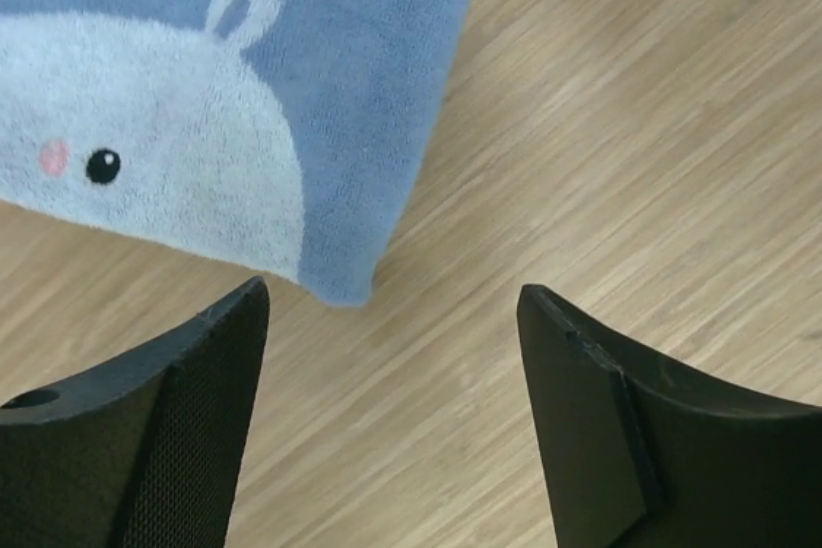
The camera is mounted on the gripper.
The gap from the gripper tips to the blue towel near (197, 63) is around 11cm.
